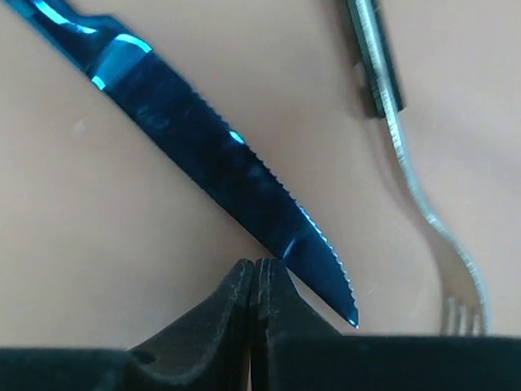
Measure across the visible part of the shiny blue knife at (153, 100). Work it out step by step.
Actual size: about 1.9 cm
Opposite edges: (133, 122), (178, 74)
Size in the image = sqrt((178 - 133)^2 + (122 - 74)^2) = 66 px
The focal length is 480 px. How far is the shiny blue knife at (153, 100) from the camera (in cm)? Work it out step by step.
Distance = focal length * actual size / size in the image = 480 * 1.9 / 66 = 13.8 cm
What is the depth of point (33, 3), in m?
0.138
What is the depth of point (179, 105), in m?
0.142
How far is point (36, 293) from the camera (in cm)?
15.1
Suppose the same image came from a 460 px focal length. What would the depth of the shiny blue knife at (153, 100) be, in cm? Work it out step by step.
Distance = focal length * actual size / size in the image = 460 * 1.9 / 66 = 13.2 cm
